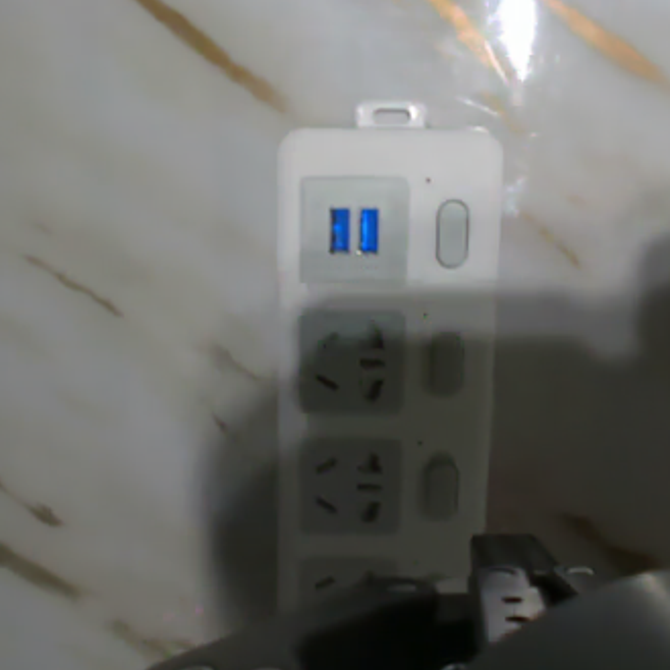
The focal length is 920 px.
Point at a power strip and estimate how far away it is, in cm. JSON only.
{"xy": [389, 184], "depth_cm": 28.3}
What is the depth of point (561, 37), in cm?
29.8
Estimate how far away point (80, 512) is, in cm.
34.6
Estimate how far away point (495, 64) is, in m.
0.301
